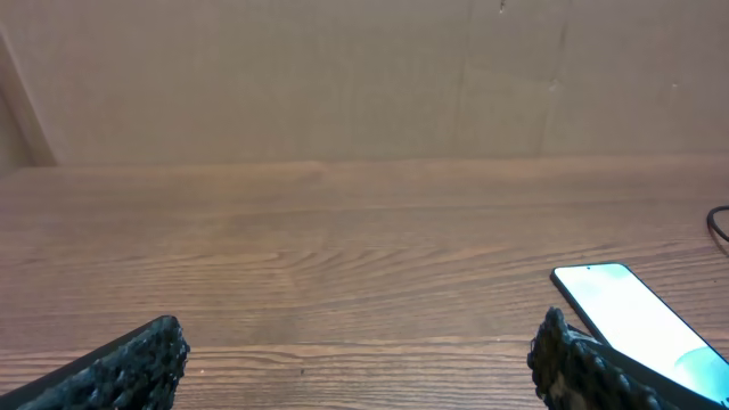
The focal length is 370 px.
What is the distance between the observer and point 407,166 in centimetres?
59.3

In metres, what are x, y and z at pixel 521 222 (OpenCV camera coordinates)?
(0.189, 0.020, 0.449)

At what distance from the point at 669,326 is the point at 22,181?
0.839 meters

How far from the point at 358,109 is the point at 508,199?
10.48 inches

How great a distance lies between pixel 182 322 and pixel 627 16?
2.268ft

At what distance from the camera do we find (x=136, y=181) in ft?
1.849

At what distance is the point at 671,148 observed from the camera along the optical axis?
24.84 inches

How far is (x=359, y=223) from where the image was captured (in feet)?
1.480

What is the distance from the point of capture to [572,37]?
544 millimetres

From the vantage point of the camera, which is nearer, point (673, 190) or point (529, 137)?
point (673, 190)

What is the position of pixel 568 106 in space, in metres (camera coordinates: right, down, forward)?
(0.328, -0.160, 0.593)

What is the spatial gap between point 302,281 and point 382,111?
333 mm

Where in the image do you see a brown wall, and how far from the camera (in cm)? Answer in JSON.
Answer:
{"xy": [365, 80], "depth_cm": 56.7}

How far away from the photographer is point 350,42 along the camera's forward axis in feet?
1.779

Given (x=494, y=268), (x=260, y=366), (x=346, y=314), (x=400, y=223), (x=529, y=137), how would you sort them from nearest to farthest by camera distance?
(x=260, y=366) → (x=346, y=314) → (x=494, y=268) → (x=400, y=223) → (x=529, y=137)

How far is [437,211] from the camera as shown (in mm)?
473

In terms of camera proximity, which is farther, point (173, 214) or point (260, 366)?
point (173, 214)

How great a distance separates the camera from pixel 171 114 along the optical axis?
58.5 centimetres
